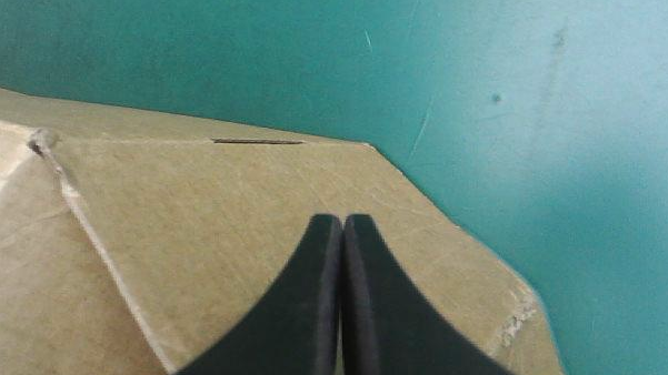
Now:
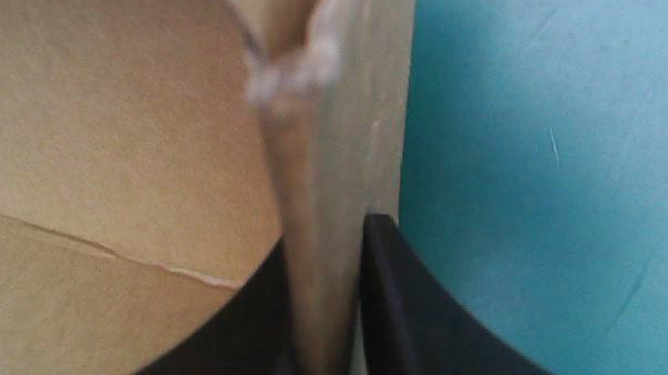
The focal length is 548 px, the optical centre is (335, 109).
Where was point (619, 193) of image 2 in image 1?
[407, 77]
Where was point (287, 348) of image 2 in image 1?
on the gripper
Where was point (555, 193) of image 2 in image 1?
[371, 85]
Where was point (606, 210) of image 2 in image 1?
[401, 89]
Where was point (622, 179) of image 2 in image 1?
[408, 66]
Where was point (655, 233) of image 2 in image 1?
[430, 99]
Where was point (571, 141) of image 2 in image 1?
[378, 48]
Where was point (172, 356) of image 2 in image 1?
on the gripper
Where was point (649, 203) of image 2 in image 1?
[425, 79]
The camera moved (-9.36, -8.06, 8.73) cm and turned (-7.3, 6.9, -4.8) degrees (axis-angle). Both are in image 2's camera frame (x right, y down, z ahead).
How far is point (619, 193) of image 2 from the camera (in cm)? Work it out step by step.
Same point in image 1: (407, 77)
Lens distortion: small
With the camera's turn undone = (407, 77) rotated by (7.3, -6.9, 4.8) degrees = (347, 10)
Shift in x = 347 − 619 = -272 px
Pixels from centre = 347 − 335 = 12 px
Depth = (focal length × move right − pixels from centre × move ahead) ÷ shift = (548 × (-9.36) − 12 × 8.73) ÷ (-272) = (-5129.28 − 104.76) ÷ (-272) = -5234.04 ÷ (-272) = 19.2 cm
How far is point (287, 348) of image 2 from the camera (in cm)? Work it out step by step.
Same point in image 1: it moves with the camera, so can't triangulate
Depth by eye ≈ 7.0 cm
